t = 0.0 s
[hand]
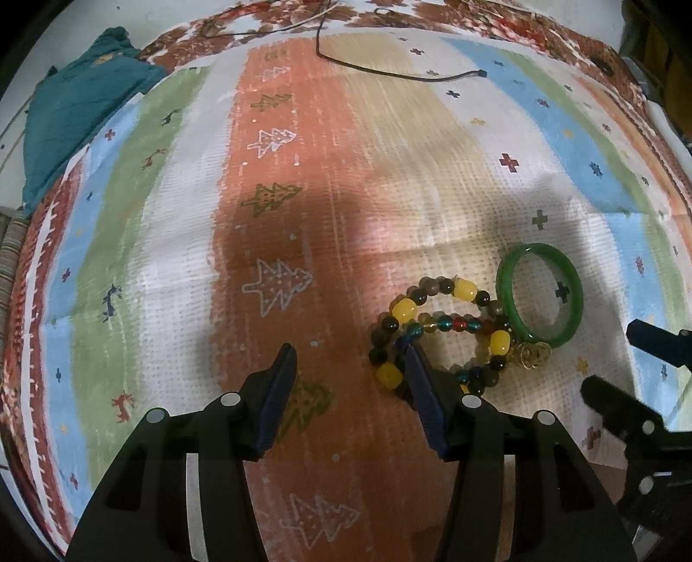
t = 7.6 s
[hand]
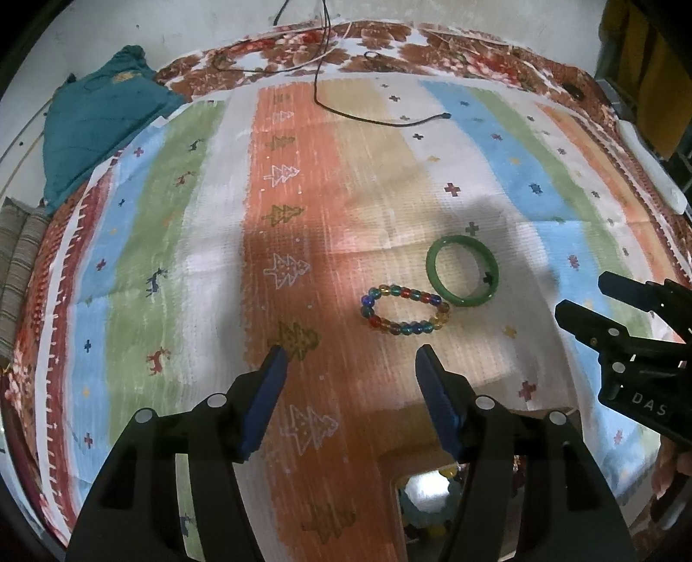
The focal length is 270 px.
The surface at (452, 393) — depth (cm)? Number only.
7.7
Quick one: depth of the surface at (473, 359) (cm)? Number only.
20.3
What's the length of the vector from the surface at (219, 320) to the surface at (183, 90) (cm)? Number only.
61.4
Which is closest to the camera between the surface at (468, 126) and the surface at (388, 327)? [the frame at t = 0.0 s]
surface at (388, 327)
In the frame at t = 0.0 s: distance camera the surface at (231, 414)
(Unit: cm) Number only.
6.0
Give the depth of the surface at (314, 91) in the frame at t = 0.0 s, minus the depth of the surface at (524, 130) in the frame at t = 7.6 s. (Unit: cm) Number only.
-15.0
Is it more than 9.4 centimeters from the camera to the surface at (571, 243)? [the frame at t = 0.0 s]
yes
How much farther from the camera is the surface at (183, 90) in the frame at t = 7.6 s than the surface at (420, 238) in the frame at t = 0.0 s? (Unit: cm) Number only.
25.5
